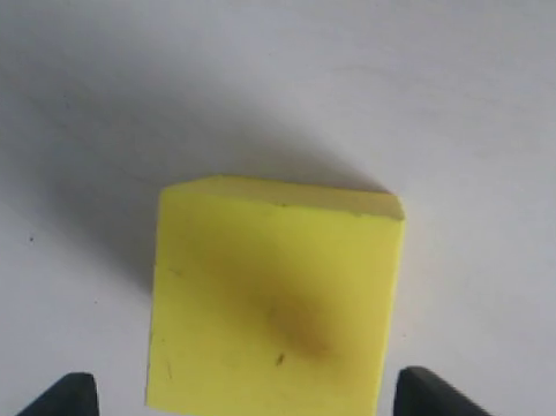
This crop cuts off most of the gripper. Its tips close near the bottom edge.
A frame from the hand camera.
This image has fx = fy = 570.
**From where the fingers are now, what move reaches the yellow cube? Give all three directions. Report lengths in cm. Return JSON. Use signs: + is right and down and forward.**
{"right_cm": 0.8, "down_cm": -2.0, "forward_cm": 2.8}

